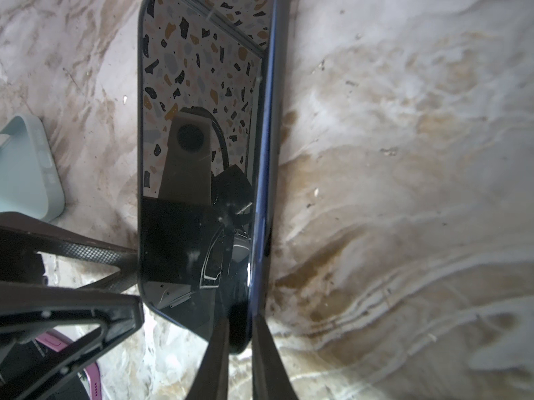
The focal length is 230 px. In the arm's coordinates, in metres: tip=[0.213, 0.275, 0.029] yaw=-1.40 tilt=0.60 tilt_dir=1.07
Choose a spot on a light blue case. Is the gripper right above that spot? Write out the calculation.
Light blue case: at (11, 179)
Where the gripper would land: (241, 324)
Error right in the image ≈ -0.225 m
Error up in the image ≈ 0.054 m
Image right, in the arm's axes = (cos(yaw), sin(yaw)) = (cos(-1.40), sin(-1.40)) = (0.170, -0.985)
Image up, in the arm's axes = (-sin(yaw), cos(yaw)) = (0.985, 0.170)
Move = error right × image right + error up × image up = -0.225 × (0.170, -0.985) + 0.054 × (0.985, 0.170) = (0.015, 0.231) m
New position = tip + move = (0.213, 0.275) + (0.015, 0.231) = (0.228, 0.506) m
Length of the move = √(0.015² + 0.231²) = 0.231 m
Lined up (within 0.02 m)? 0.231 ≥ 0.02, so no
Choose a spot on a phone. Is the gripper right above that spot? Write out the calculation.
Phone: at (213, 43)
Where the gripper would land: (241, 324)
Error right in the image ≈ -0.014 m
Error up in the image ≈ 0.109 m
Image right, in the arm's axes = (cos(yaw), sin(yaw)) = (cos(-1.40), sin(-1.40)) = (0.170, -0.985)
Image up, in the arm's axes = (-sin(yaw), cos(yaw)) = (0.985, 0.170)
Move = error right × image right + error up × image up = -0.014 × (0.170, -0.985) + 0.109 × (0.985, 0.170) = (0.105, 0.032) m
New position = tip + move = (0.213, 0.275) + (0.105, 0.032) = (0.318, 0.307) m
Length of the move = √(0.105² + 0.032²) = 0.110 m
Lined up (within 0.02 m)? 0.110 ≥ 0.02, so no
